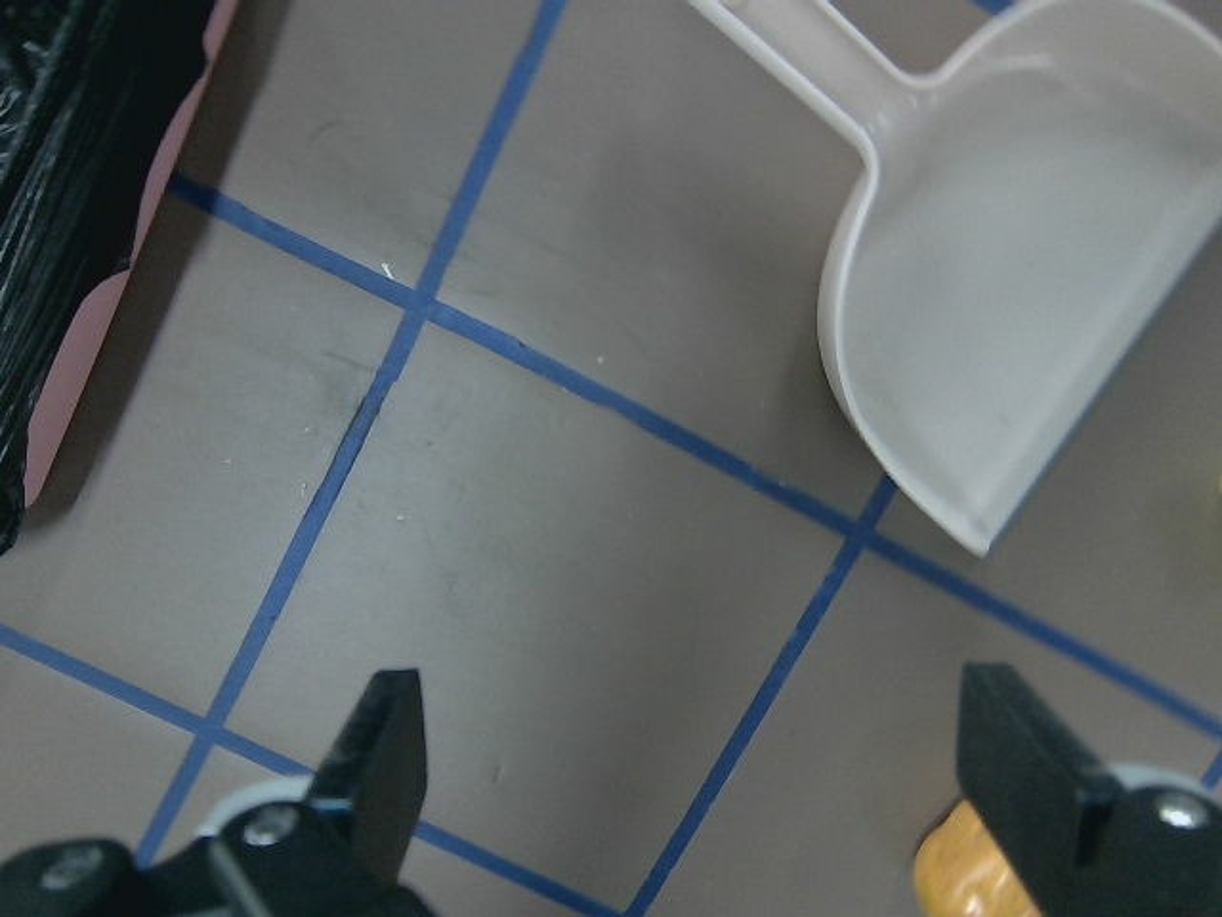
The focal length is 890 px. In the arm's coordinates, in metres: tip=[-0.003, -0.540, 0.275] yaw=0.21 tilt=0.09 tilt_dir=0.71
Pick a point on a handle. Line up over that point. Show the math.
Handle: at (799, 39)
Spot straight below the gripper: (619, 444)
Gap right in the picture ≈ 0.065 m
Gap up in the picture ≈ 0.161 m
Picture right, in the arm's axes = (cos(yaw), sin(yaw)) = (cos(0.21), sin(0.21)) = (0.978, 0.208)
Picture up, in the arm's axes = (-sin(yaw), cos(yaw)) = (-0.208, 0.978)
Move = gap right × picture right + gap up × picture up = 0.065 × (0.978, 0.208) + 0.161 × (-0.208, 0.978) = (0.030, 0.171) m
Goal = tip + move = (-0.003, -0.540) + (0.030, 0.171) = (0.027, -0.369) m
Distance to move = √(0.030² + 0.171²) = 0.174 m
Lined up before the move (within 0.02 m)? 0.174 ≥ 0.02, so no
